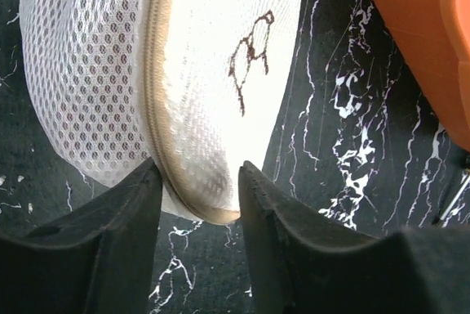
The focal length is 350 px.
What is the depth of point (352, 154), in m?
0.338
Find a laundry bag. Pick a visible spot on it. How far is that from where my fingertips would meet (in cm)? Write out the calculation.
Where the fingertips would meet: at (198, 163), depth ≈ 14.9 cm
Laundry bag: at (161, 1), depth ≈ 10.8 cm
Forward = object depth - fingertip depth = 10.8 - 14.9 = -4.1 cm
Right of the fingertips ≈ -1.1 cm
Down from the fingertips ≈ -5.4 cm
Total distance = √(forward² + right² + down²) = √((-4.1)² + (-1.1)² + (-5.4)²) = 6.9 cm
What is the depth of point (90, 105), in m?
0.136
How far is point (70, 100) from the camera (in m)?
0.140
